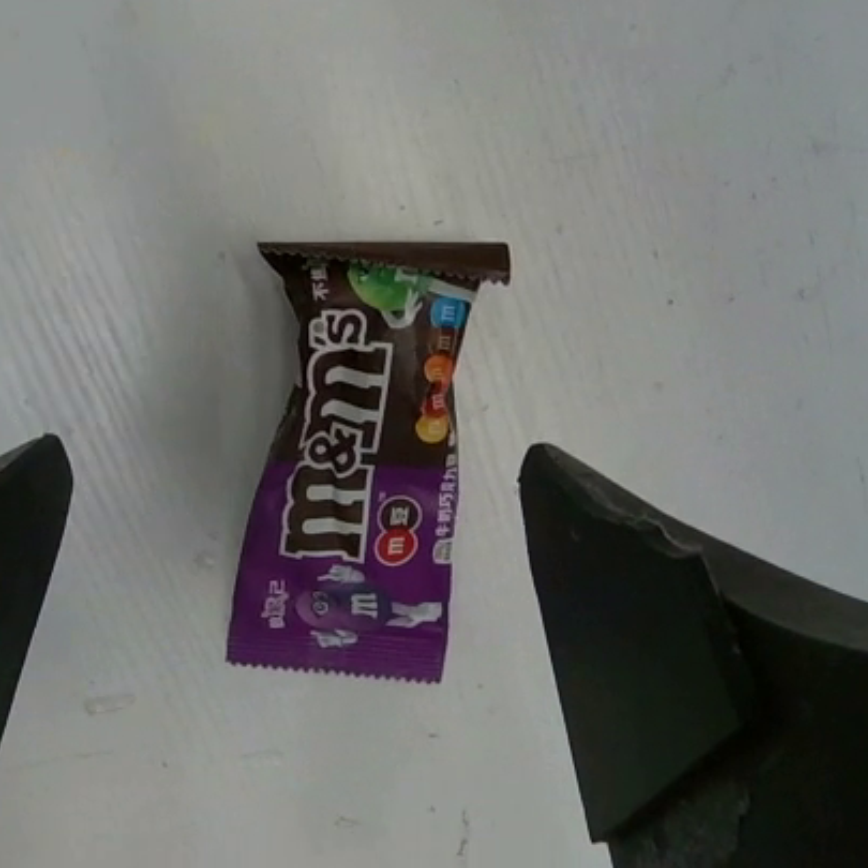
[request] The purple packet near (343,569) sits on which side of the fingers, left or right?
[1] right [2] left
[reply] 1
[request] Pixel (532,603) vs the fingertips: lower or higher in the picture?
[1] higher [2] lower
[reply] 2
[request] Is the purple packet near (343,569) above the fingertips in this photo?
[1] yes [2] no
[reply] 2
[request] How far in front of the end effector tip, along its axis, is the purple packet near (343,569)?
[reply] 0.8 inches
